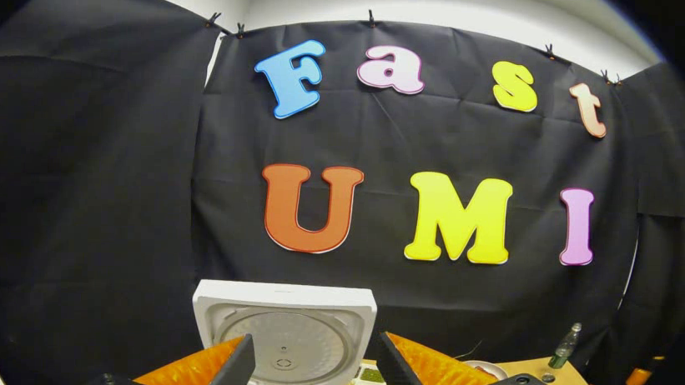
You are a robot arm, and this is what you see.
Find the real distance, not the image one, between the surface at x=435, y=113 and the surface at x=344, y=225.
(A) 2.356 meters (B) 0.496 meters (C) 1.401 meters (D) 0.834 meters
B
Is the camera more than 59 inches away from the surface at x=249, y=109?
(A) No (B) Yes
A
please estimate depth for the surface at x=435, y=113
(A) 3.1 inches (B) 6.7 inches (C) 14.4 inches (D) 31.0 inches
D
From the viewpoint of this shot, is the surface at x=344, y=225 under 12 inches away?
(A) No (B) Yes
A
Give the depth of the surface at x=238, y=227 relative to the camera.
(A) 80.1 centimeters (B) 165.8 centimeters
A
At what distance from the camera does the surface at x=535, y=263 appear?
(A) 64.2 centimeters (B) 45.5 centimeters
A
